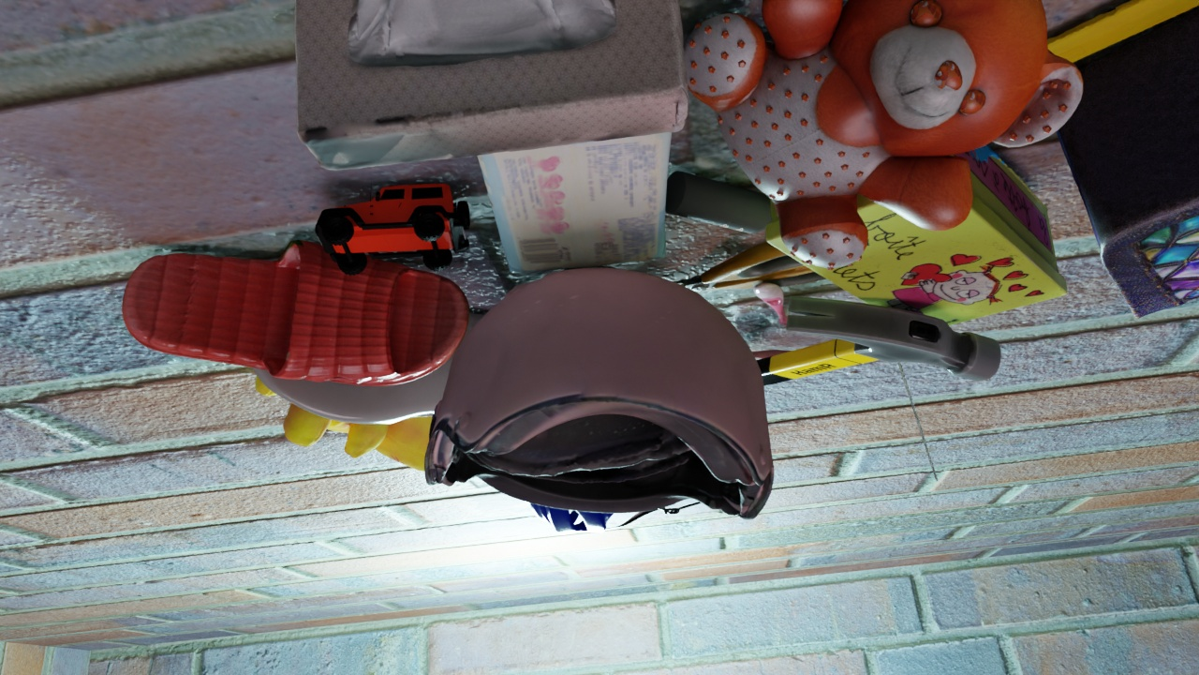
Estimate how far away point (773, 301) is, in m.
0.746
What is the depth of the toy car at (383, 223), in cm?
58.4
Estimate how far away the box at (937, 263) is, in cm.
59.9
